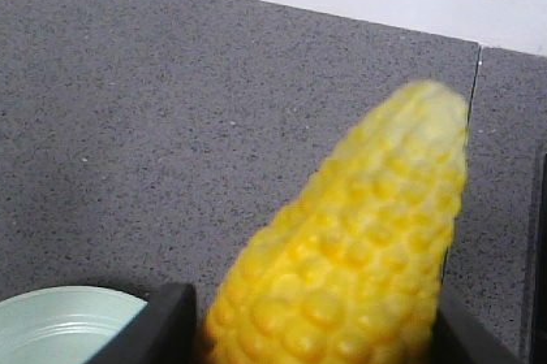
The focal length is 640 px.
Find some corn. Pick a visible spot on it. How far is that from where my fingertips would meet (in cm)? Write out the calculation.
Where the fingertips would meet: at (304, 332), depth: about 12.0 cm
Corn: at (315, 333), depth: about 9.5 cm
Ahead = object depth - fingertip depth = 9.5 - 12.0 = -2.5 cm
Right of the fingertips: about 0.2 cm
Down from the fingertips: about -0.6 cm
Total distance = sqrt(ahead^2 + right^2 + down^2) = sqrt((-2.5)^2 + 0.2^2 + (-0.6)^2) = 2.6 cm
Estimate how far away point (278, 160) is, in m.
0.50
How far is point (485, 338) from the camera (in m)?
0.10
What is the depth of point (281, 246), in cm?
10.7
